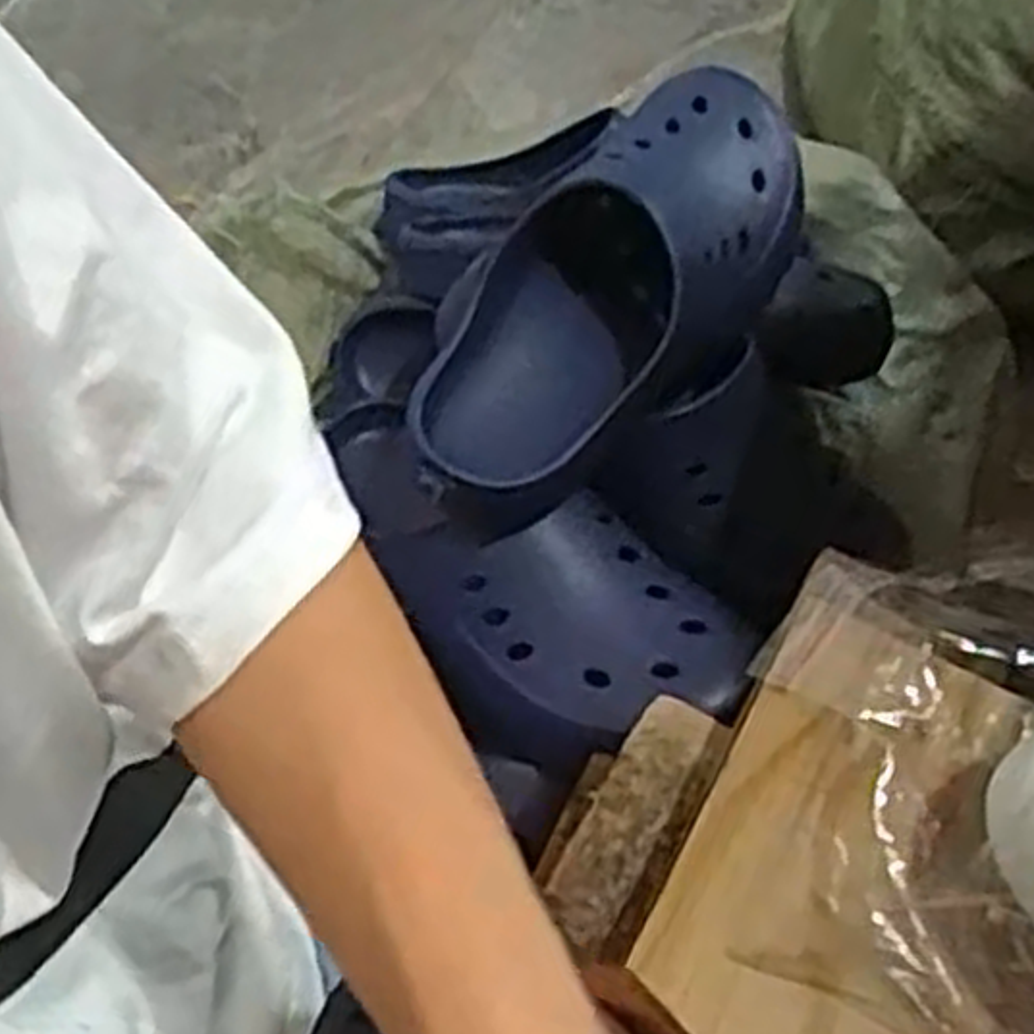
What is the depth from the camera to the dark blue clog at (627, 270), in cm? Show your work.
Edges: (784, 118), (437, 488)
Physical size across the view ≈ 26.0 cm
Size in pixels = √((784 - 437)² + (488 - 118)²) = 507 px
Focal length ≈ 1440 px
Distance from the camera = focal length · physical size / size in pixels = 1440 · 26.0 / 507 = 73.8 cm
